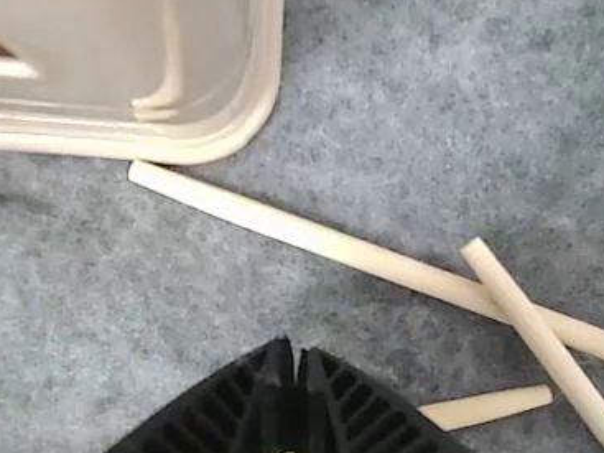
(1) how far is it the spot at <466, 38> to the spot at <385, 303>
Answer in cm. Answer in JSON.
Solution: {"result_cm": 5.7}
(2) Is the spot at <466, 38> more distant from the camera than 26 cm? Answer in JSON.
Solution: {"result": false}
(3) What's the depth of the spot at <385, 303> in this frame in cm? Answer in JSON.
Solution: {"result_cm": 14.9}
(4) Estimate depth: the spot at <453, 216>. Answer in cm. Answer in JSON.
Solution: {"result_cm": 15.1}
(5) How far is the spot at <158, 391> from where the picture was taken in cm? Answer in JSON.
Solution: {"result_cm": 14.7}
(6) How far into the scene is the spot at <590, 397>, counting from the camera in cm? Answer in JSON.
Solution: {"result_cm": 14.1}
